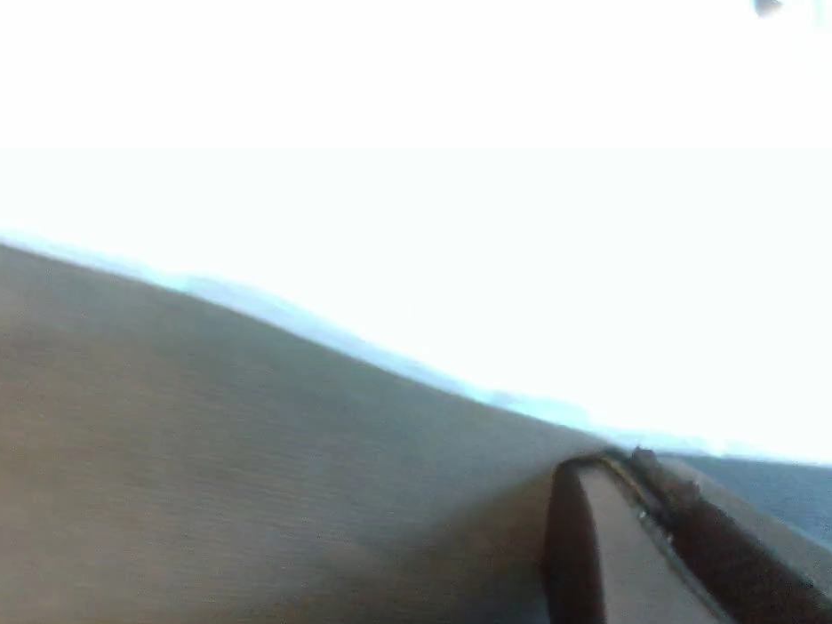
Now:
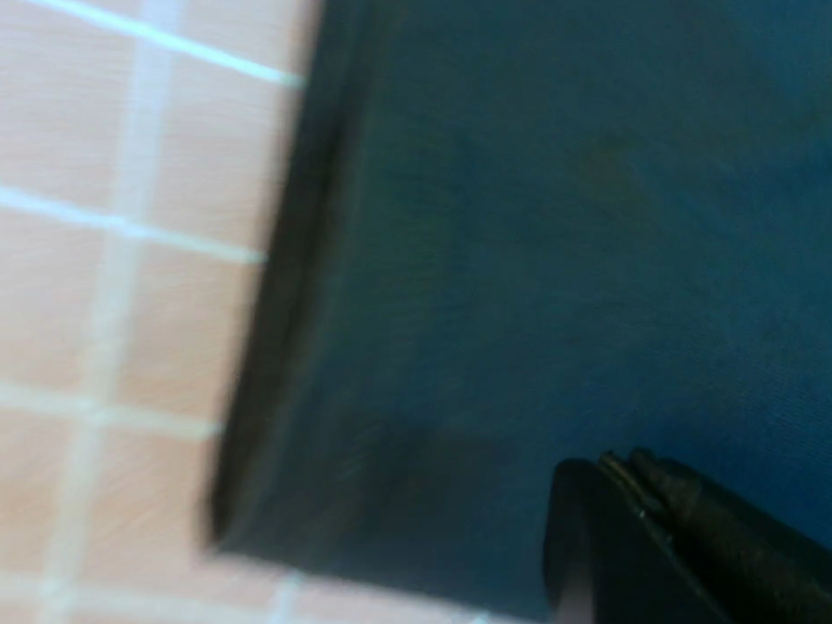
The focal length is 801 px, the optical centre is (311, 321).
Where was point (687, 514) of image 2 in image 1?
on the gripper
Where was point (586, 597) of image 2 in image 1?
on the gripper
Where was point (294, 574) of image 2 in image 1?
out of view
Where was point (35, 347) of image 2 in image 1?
out of view
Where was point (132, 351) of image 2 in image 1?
out of view
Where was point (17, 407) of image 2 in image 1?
out of view
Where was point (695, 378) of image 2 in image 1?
out of view
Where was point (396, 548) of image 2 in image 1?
out of view
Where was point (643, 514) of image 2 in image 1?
on the gripper
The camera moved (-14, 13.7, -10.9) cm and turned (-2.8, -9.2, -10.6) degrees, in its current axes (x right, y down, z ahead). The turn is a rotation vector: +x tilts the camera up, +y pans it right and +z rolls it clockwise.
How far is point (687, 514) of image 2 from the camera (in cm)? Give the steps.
In image 1: it moves with the camera, so can't triangulate
Depth by eye ≈ 9.9 cm
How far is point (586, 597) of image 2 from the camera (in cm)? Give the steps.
In image 1: it moves with the camera, so can't triangulate
Depth by eye ≈ 9.3 cm
